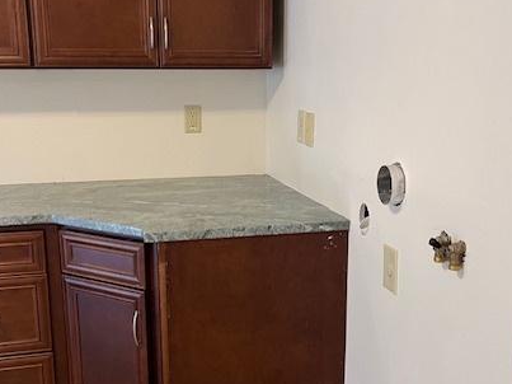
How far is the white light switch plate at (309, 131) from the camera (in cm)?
219.3
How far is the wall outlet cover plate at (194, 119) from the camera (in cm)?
264.8
